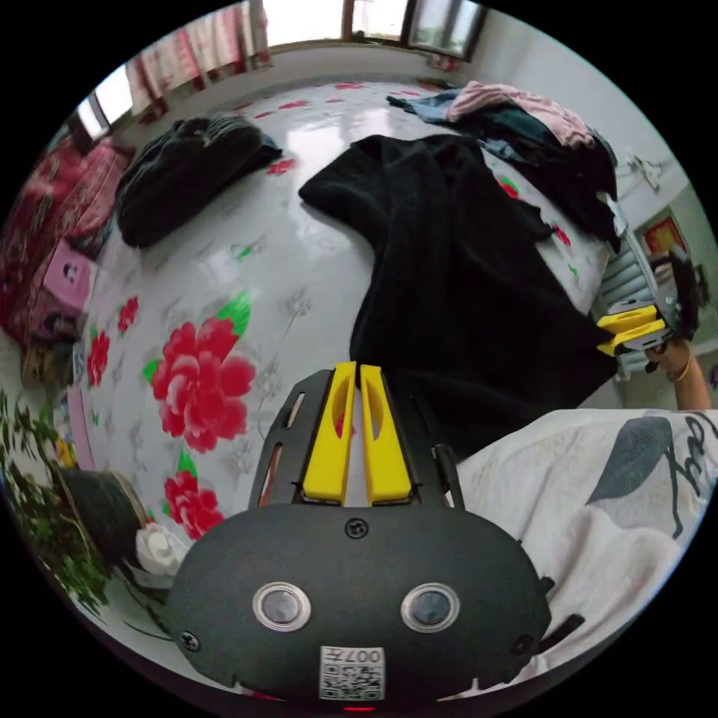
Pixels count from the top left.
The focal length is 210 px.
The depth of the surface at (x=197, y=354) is 0.28 m.
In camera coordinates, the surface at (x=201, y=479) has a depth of 0.25 m.
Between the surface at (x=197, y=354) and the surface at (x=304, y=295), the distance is 0.20 m.
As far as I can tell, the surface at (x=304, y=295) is 0.31 m from the camera.
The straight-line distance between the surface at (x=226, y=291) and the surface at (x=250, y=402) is 0.19 m.
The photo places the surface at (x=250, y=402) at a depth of 0.28 m.
